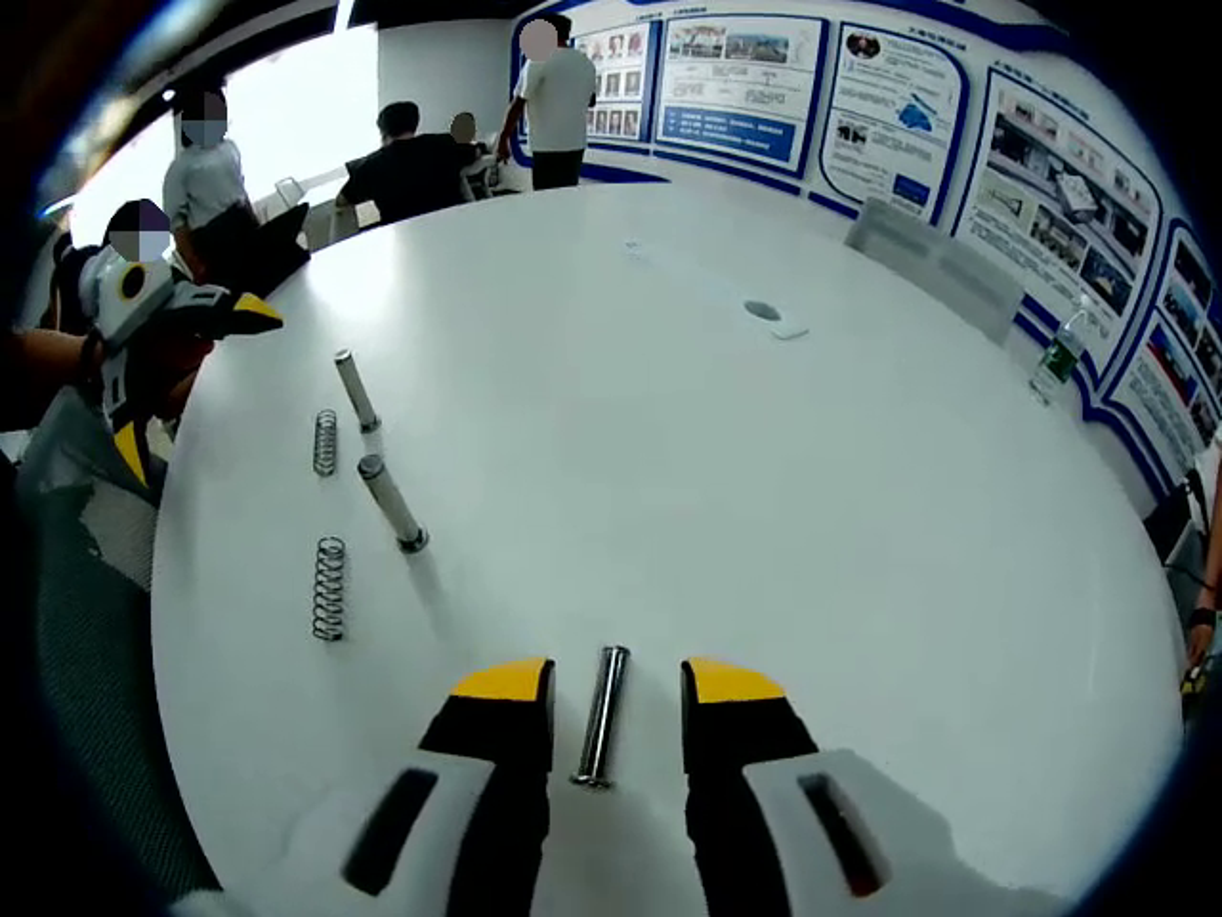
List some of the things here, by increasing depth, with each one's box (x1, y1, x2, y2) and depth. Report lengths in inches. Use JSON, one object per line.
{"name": "metal pin", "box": [571, 646, 630, 791], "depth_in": 4.5}
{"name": "metal spring", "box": [313, 537, 346, 642], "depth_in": 6.6}
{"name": "metal pin", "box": [357, 455, 430, 554], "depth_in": 6.8}
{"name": "metal pin", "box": [334, 350, 380, 434], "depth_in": 7.4}
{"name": "metal spring", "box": [313, 409, 338, 476], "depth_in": 8.4}
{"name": "gray chair", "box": [460, 155, 496, 203], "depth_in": 66.5}

